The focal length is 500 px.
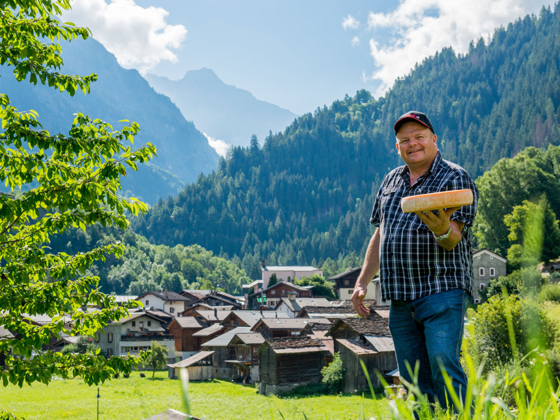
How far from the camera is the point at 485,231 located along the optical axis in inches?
2281

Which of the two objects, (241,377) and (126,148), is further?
(241,377)

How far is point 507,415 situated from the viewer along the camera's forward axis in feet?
5.44

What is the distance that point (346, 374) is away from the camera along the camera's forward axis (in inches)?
1606

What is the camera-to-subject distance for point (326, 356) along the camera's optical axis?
44634 millimetres

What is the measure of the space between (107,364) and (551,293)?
3255 centimetres

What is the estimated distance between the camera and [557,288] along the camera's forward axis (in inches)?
1324

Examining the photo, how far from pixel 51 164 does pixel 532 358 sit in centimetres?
666

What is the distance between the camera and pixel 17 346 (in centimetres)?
717

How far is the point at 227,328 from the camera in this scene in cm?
6279

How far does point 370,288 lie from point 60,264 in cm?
7129

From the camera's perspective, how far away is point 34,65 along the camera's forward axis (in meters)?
7.50

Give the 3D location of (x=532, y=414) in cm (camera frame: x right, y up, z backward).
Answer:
(73, -59, -143)

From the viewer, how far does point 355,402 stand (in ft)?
113

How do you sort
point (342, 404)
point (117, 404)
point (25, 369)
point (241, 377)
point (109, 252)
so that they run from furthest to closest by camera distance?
1. point (241, 377)
2. point (117, 404)
3. point (342, 404)
4. point (109, 252)
5. point (25, 369)

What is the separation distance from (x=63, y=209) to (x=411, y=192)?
5.45 metres

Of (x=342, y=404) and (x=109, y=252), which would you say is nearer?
(x=109, y=252)

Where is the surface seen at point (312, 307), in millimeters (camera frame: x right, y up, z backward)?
(4212, -12446, -63576)

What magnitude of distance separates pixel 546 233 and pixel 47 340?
150ft

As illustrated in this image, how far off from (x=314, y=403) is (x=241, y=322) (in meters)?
27.9

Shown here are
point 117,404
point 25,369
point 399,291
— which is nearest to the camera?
point 399,291

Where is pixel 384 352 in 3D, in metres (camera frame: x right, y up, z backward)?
(8.14, -11.06, -38.51)

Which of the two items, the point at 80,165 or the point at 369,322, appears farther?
the point at 369,322
